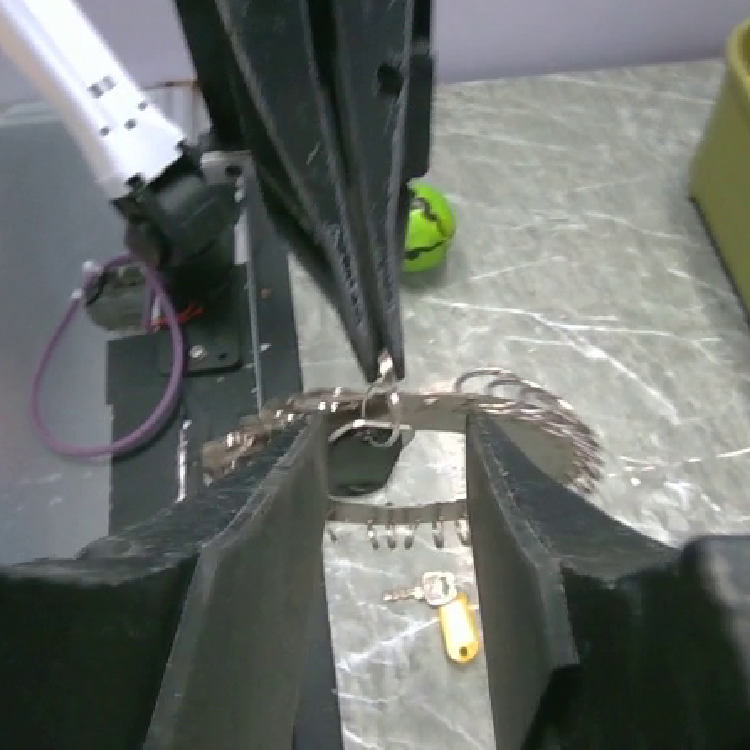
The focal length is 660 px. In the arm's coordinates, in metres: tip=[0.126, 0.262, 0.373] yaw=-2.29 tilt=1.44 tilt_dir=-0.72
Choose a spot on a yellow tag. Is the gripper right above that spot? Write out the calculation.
Yellow tag: pixel (456, 616)
Spot straight below the gripper: (405, 652)
Offset right in the image ≈ 0.036 m
Offset up in the image ≈ 0.023 m
Image right, in the arm's axes = (cos(yaw), sin(yaw)) = (cos(-2.29), sin(-2.29)) = (-0.659, -0.752)
Image up, in the arm's axes = (-sin(yaw), cos(yaw)) = (0.752, -0.659)
Move = offset right × image right + offset up × image up = 0.036 × (-0.659, -0.752) + 0.023 × (0.752, -0.659) = (-0.006, -0.042) m
Goal = tip + move = (0.126, 0.262) + (-0.006, -0.042) = (0.120, 0.220) m
Length of the move = √((-0.006)² + (-0.042)²) = 0.042 m
Lined up (within 0.02 m)? 0.042 ≥ 0.02, so no
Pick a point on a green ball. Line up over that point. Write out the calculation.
Green ball: pixel (429, 229)
Spot straight below the gripper: (405, 652)
Offset right in the image ≈ 0.017 m
Offset up in the image ≈ 0.331 m
Image right, in the arm's axes = (cos(yaw), sin(yaw)) = (cos(-2.29), sin(-2.29)) = (-0.659, -0.752)
Image up, in the arm's axes = (-sin(yaw), cos(yaw)) = (0.752, -0.659)
Move = offset right × image right + offset up × image up = 0.017 × (-0.659, -0.752) + 0.331 × (0.752, -0.659) = (0.238, -0.231) m
Goal = tip + move = (0.126, 0.262) + (0.238, -0.231) = (0.364, 0.031) m
Length of the move = √(0.238² + (-0.231)²) = 0.332 m
Lined up before moving (within 0.02 m)? 0.332 ≥ 0.02, so no
